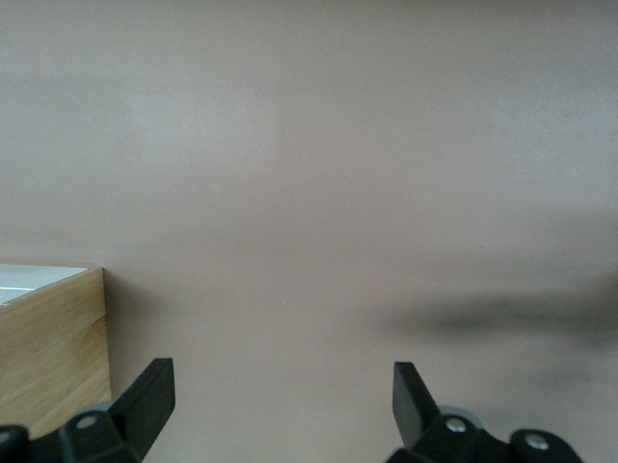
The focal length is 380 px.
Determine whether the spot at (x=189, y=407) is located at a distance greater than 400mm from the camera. Yes.
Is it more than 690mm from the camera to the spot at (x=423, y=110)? No.
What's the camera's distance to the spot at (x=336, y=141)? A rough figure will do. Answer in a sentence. From where the picture was taken, the spot at (x=336, y=141) is about 498mm away.
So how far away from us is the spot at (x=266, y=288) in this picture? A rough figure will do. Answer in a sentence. Relative to the camera, the spot at (x=266, y=288) sits at a depth of 540mm.
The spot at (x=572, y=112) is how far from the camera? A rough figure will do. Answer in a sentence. The spot at (x=572, y=112) lies at roughly 470mm from the camera.
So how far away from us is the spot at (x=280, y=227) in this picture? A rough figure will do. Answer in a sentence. The spot at (x=280, y=227) is at a depth of 523mm.
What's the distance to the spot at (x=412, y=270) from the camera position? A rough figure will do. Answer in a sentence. In this image, the depth of the spot at (x=412, y=270) is roughly 518mm.
